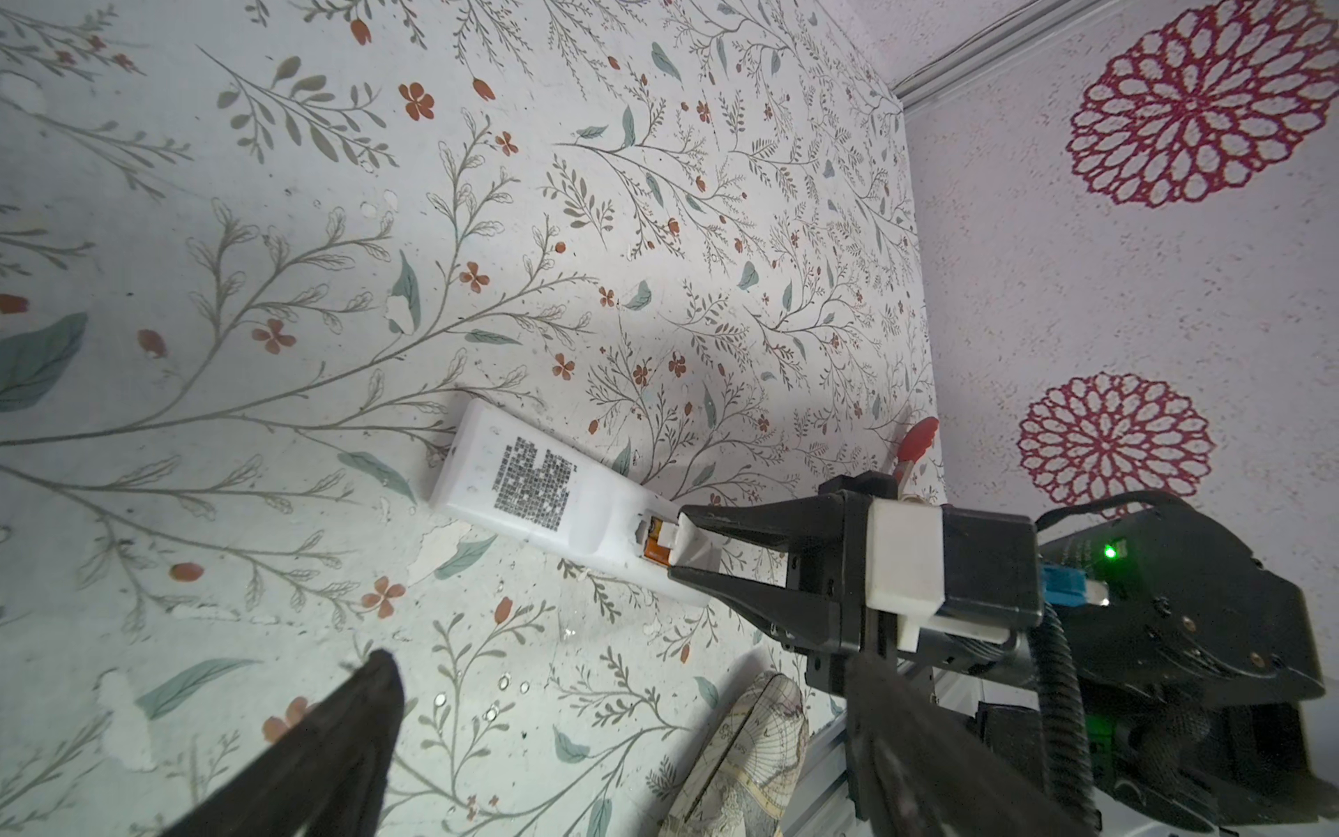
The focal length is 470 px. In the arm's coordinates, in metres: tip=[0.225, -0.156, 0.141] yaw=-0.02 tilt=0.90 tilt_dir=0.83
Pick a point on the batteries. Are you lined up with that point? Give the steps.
Batteries: pixel (655, 554)
Where the gripper would land if lowered straight down: (414, 586)
Offset right in the image ≈ 0.119 m
Offset up in the image ≈ 0.004 m
Image right, in the arm's axes = (cos(yaw), sin(yaw)) = (cos(-0.02), sin(-0.02)) = (1.000, -0.020)
Image up, in the arm's axes = (-sin(yaw), cos(yaw)) = (0.020, 1.000)
Move = offset right · image right + offset up · image up = 0.119 · (1.000, -0.020) + 0.004 · (0.020, 1.000) = (0.119, 0.002) m
Goal = tip + move = (0.225, -0.156) + (0.119, 0.002) = (0.344, -0.154) m
Distance to move = √(0.119² + 0.002²) = 0.119 m
Lined up (within 0.02 m)? 0.119 ≥ 0.02, so no
